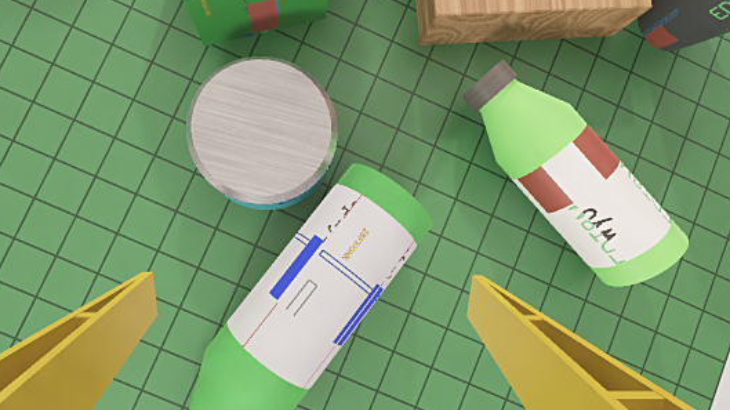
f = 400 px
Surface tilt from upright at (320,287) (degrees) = 86
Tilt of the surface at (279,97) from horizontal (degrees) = 0
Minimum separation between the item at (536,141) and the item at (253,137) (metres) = 0.081
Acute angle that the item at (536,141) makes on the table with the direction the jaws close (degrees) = 47
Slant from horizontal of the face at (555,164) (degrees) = 36
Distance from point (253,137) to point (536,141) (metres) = 0.157
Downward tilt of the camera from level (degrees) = 78
